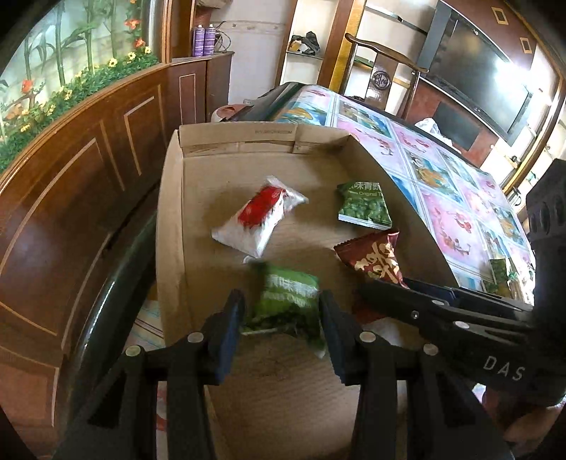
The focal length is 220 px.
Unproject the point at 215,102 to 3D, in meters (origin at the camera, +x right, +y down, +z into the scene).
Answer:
(-0.456, -0.933, 1.234)

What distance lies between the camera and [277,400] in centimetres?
10.3

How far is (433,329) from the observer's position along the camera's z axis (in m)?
0.076

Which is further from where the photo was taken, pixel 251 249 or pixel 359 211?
pixel 359 211

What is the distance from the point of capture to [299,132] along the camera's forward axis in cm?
21.8

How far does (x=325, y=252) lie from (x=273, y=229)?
0.044m

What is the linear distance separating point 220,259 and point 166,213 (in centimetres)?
4.9

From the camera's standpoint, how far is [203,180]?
187 mm

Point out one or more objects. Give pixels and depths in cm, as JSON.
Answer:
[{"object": "shallow brown cardboard box", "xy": [170, 248], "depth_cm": 12.4}, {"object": "blurred green pea packet", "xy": [288, 301], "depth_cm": 10.2}, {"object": "white-and-red sachet", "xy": [260, 216], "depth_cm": 14.9}]

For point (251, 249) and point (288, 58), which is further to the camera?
point (288, 58)

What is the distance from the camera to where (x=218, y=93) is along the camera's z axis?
1.216m

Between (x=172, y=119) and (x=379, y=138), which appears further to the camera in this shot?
(x=172, y=119)

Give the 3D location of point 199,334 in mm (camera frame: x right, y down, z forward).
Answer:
(-33, 39, 77)

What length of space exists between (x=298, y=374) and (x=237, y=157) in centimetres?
20.2

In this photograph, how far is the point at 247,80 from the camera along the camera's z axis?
127.7 centimetres

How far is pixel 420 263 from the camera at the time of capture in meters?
0.166

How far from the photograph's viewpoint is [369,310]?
0.129 m
